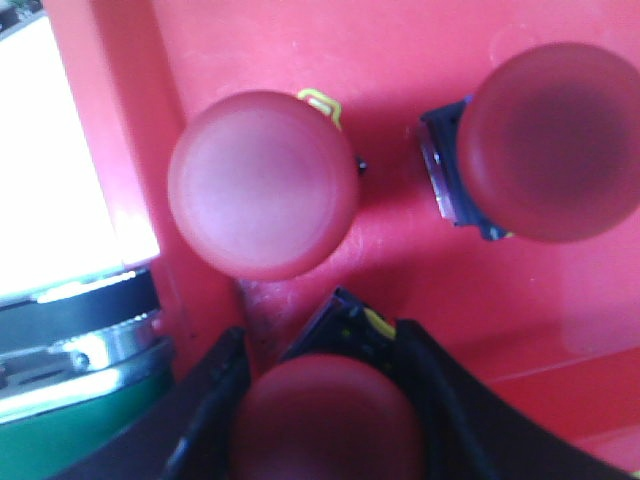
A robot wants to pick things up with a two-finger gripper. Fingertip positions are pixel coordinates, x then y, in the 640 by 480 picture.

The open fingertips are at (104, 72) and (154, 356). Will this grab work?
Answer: No

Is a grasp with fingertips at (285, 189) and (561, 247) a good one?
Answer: No

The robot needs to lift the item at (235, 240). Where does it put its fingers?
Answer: [[261, 306], [300, 69]]

